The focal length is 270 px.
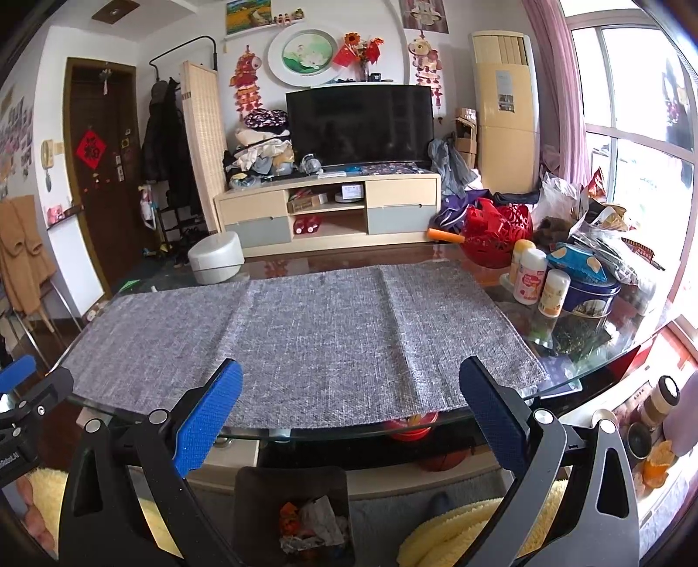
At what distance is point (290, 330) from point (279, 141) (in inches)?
66.66

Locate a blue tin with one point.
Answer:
(588,297)

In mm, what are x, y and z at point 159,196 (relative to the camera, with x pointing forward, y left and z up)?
(1848, 1676, 806)

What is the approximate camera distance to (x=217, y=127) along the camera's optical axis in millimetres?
1559

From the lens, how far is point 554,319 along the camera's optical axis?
1.335ft

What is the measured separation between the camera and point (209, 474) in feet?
1.356

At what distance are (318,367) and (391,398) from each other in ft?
0.394

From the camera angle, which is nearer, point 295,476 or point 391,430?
point 391,430

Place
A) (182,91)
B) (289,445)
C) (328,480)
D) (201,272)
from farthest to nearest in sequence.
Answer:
(182,91) → (201,272) → (289,445) → (328,480)

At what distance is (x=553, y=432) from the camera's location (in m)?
0.053

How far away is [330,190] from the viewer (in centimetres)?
177.3

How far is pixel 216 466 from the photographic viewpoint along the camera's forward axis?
378 mm

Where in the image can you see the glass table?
[610, 358]

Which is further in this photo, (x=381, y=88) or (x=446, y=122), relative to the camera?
(x=446, y=122)

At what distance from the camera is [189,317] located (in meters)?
0.517

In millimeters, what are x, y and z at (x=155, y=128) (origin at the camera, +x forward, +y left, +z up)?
(1446, 1532, 1260)

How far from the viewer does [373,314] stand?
0.483 meters

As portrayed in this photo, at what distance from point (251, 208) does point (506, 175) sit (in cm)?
180.3

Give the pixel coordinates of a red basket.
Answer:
(497,236)

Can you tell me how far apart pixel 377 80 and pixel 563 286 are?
2064 millimetres
